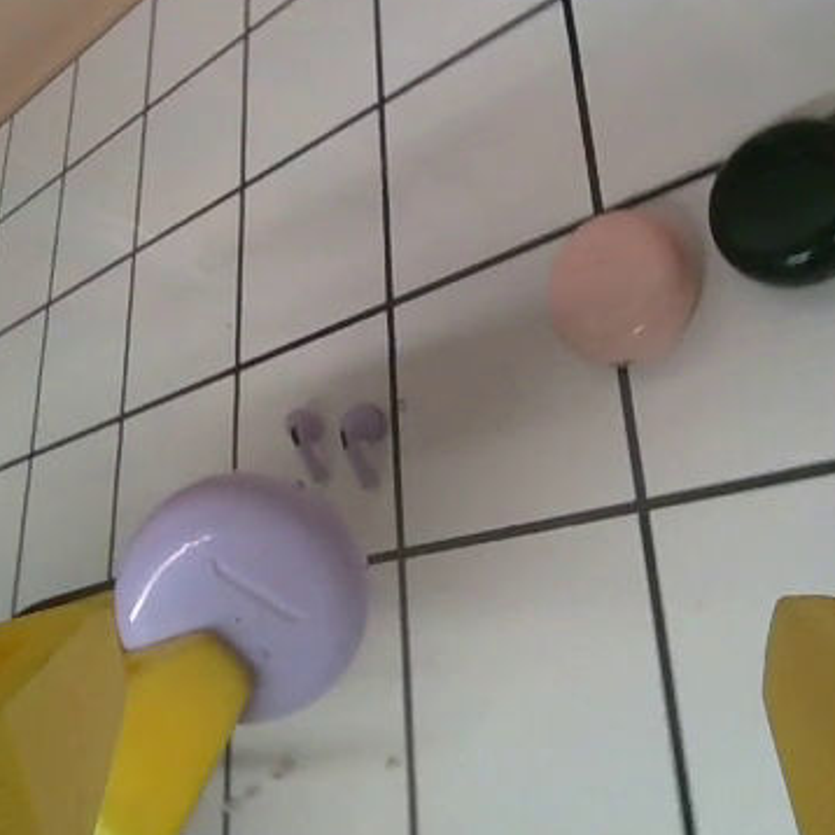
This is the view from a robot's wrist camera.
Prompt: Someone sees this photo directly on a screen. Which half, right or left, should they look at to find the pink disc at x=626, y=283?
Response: Right.

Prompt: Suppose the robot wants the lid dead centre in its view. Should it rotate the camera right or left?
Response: Right.

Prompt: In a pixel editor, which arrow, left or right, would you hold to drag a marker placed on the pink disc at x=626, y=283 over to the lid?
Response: Right.

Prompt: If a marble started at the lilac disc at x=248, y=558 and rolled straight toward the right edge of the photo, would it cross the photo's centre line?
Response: Yes.

